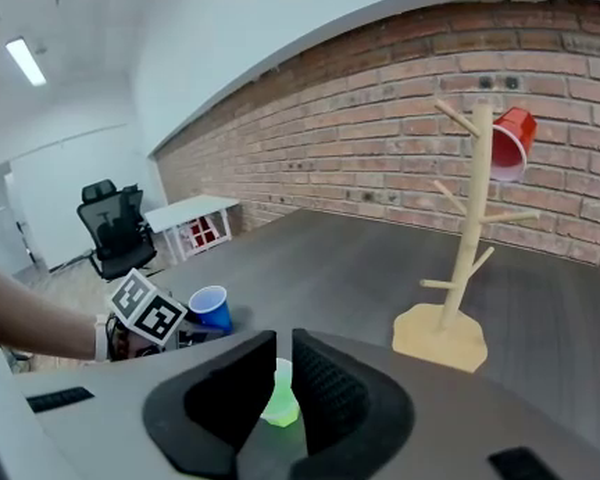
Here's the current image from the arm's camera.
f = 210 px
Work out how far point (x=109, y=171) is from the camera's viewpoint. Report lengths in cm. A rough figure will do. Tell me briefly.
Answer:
Point (x=109, y=171) appears at a camera distance of 278 cm.
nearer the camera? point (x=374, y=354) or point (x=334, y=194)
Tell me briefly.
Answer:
The nearer to the camera, of point (x=374, y=354) and point (x=334, y=194), is point (x=374, y=354).
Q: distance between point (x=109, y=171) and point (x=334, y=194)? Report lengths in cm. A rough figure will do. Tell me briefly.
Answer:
Point (x=109, y=171) and point (x=334, y=194) are 411 cm apart.
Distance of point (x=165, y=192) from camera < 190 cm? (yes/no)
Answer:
No
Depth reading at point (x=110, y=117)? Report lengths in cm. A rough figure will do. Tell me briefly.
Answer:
Point (x=110, y=117) sits 252 cm from the camera.
